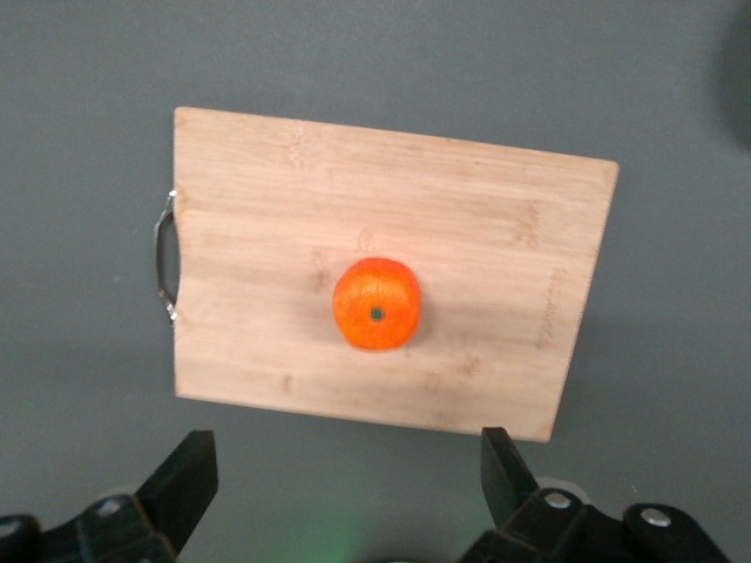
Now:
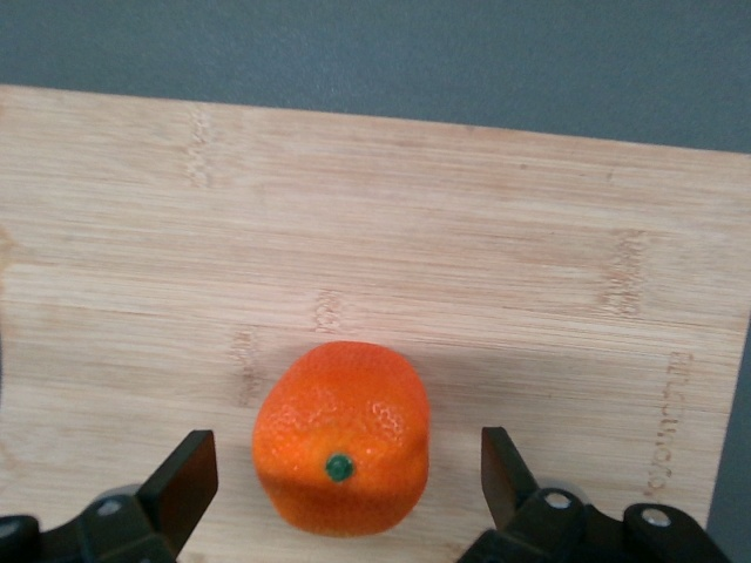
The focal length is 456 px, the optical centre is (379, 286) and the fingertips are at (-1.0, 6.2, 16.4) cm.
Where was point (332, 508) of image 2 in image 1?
[372, 334]
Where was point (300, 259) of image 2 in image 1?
[351, 211]
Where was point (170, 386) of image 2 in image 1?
[275, 281]
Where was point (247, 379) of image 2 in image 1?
[319, 278]
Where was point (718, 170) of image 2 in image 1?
[584, 168]
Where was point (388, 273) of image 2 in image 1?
[400, 221]
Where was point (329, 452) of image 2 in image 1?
[371, 308]
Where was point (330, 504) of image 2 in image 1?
[371, 332]
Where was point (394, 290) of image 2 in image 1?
[403, 230]
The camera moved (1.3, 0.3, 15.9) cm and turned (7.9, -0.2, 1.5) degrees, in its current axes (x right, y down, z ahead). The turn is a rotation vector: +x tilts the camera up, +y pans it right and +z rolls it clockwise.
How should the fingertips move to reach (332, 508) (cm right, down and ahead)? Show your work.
Match in image 1: (372, 334)
Lens distortion: small
Corrected for the turn = (372, 334) rotated by (-7.9, 0.2, -1.5) degrees = (376, 399)
Disparity in y = 399 − 508 = -109 px
Pixels from centre = 399 − 286 = 113 px
Depth = (focal length × move down − pixels from centre × move ahead) / disparity = (456 × 0.3 − 113 × 15.9) / (-109) = (136.8 − 1796.7) / (-109) = -1659.9 / (-109) = 15.2 cm
Right of the camera = (x − centre x) × depth / focal length = (332 − 379) × 15.2 / 456 = -1.6 cm
Down from the camera = (y − centre y) × depth / focal length = (508 − 286) × 15.2 / 456 = 7.4 cm
From the fingertips = (right, down, depth) − fingertips = (-1.6, 7.4, 15.2) − (-1.0, 6.2, 16.4) = (-0.6, 1.2, -1.2) cm
Would closing now pinch that exact spot? maybe
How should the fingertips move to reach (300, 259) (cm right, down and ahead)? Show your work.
Match in image 1: (351, 211)
Lens distortion: small
Corrected for the turn = (351, 211) rotated by (-7.9, 0.2, -1.5) degrees = (352, 275)
Disparity in x = 352 − 300 = 52 px
Pixels from centre = 352 − 379 = -27 px
Depth = (focal length × move right − pixels from centre × move ahead) / disparity = (456 × 1.3 − (-27) × 15.9) / 52 = (592.8 − (-429.3)) / 52 = 1022.1 / 52 = 19.7 cm
Right of the camera = (x − centre x) × depth / focal length = (300 − 379) × 19.7 / 456 = -3.4 cm
Down from the camera = (y − centre y) × depth / focal length = (259 − 286) × 19.7 / 456 = -1.2 cm
From the fingertips = (right, down, depth) − fingertips = (-3.4, -1.2, 19.7) − (-1.0, 6.2, 16.4) = (-2.4, -7.4, 3.3) cm
Would closing now pinch that exact spot? no
